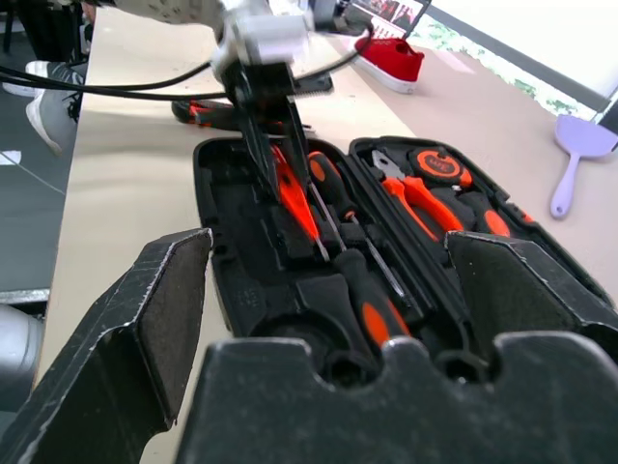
the point at (x=364, y=236) vs the point at (x=504, y=282) depth delta	22 centimetres
dist the point at (x=511, y=179) to the point at (x=442, y=187)	16 centimetres
greater camera distance (the point at (x=442, y=187), the point at (x=598, y=138))	the point at (x=598, y=138)
depth of the point at (x=511, y=179)	47 centimetres
measured depth of the point at (x=545, y=345)	5 centimetres
point-to-point distance the point at (x=504, y=282)–the point at (x=255, y=122)	24 centimetres
lens-to-point at (x=255, y=122) distance	29 centimetres
the point at (x=545, y=345) → the point at (x=364, y=236) length	24 centimetres
